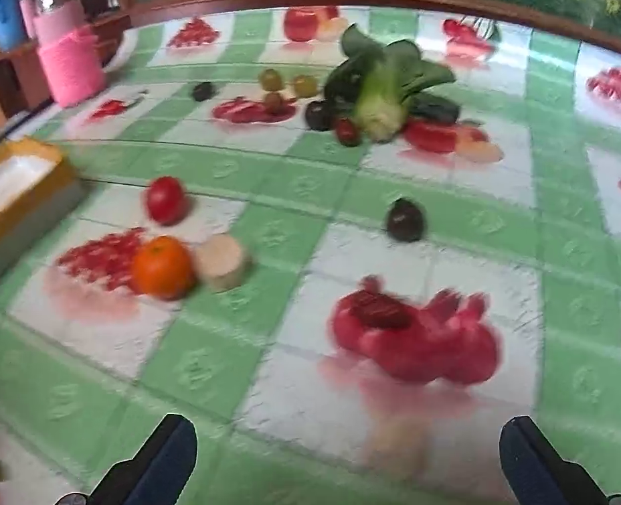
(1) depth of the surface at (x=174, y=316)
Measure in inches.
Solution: Estimated at 8.4 inches.
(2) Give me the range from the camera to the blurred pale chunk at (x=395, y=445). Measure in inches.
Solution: Its depth is about 6.2 inches.
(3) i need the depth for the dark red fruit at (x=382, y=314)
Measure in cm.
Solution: Around 19.4 centimetres.
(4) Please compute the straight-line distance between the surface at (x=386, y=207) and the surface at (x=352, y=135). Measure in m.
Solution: My estimate is 0.082 metres.
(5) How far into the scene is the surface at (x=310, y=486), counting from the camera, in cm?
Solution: 14.8 centimetres from the camera.
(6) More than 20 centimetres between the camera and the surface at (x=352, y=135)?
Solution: Yep.
